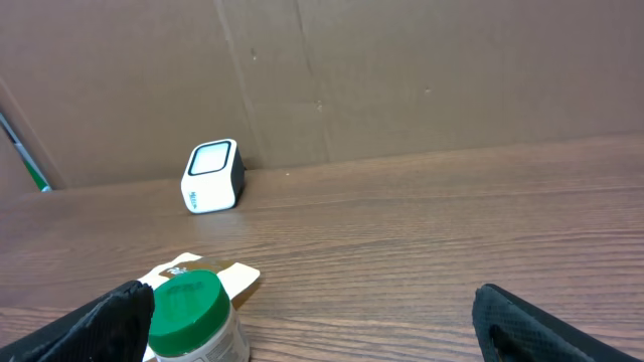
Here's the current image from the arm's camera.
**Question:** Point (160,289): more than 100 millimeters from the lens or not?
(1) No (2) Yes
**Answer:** 2

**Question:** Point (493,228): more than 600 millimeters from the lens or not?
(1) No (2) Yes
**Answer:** 1

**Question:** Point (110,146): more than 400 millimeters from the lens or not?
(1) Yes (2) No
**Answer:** 1

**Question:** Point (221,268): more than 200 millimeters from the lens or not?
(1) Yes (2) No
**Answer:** 1

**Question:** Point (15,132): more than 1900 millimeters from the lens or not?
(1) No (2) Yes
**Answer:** 1

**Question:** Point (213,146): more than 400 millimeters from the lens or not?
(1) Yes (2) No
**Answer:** 1

